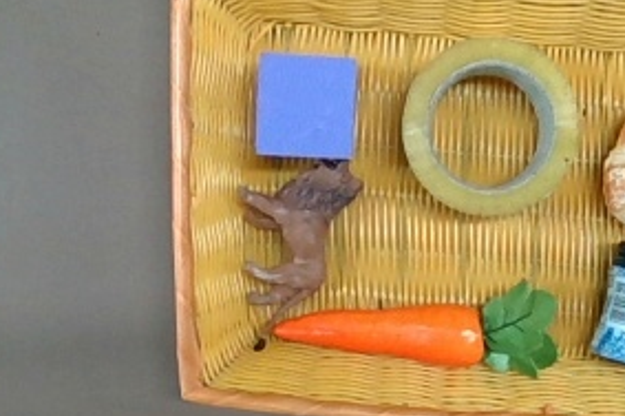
Q1. Is the right half of the image free of the tape?
Options: yes | no
A1. no

Q2. Cropping away the half of the image with the tape, which half would be kept, left or right?
Options: right | left
A2. left

